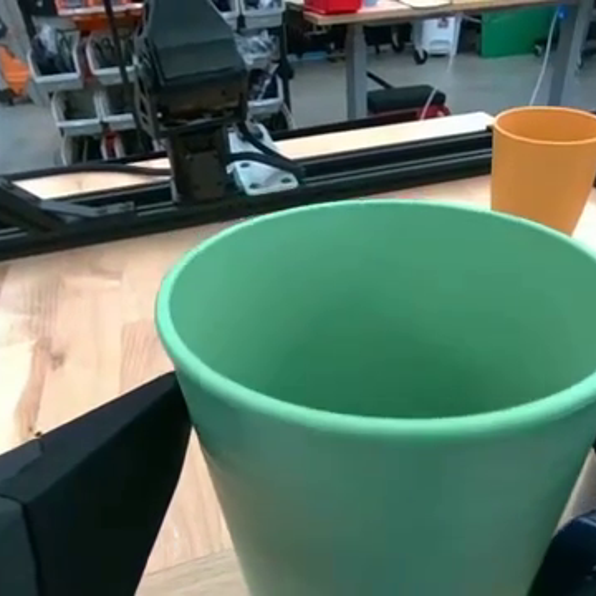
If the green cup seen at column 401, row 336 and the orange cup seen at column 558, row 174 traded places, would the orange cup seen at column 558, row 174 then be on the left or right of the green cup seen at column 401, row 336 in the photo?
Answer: Left
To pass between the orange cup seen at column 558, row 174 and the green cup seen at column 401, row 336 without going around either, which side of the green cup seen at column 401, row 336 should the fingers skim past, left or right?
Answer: Right
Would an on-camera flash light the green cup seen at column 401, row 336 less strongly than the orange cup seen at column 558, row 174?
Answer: No
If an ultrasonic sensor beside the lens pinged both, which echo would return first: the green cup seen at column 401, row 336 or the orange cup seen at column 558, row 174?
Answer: The green cup
